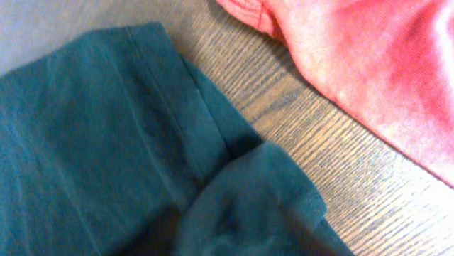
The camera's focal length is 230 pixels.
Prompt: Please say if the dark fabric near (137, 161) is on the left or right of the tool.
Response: Easy: left.

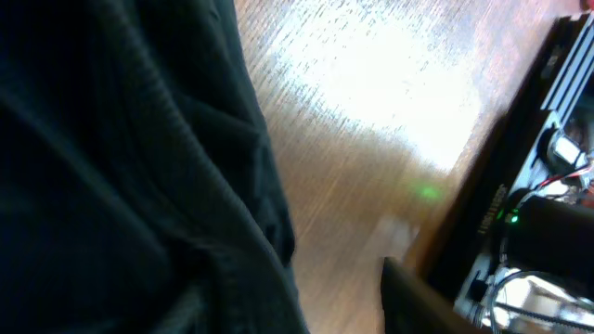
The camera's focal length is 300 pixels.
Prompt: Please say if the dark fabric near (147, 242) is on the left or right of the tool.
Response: Easy: left.

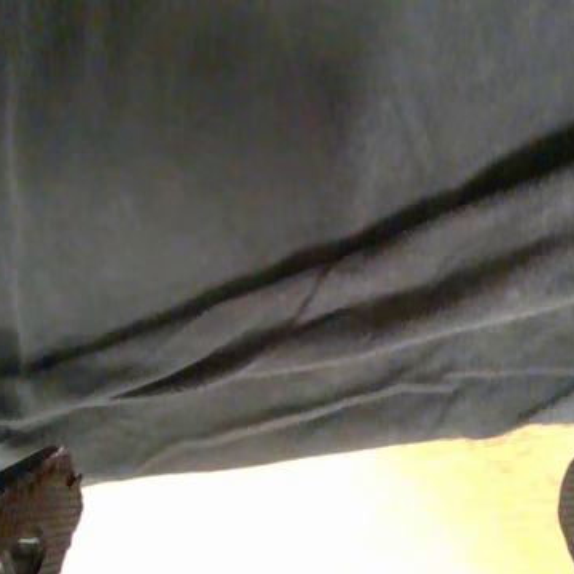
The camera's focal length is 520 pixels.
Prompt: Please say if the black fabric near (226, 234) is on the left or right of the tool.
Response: Easy: left.

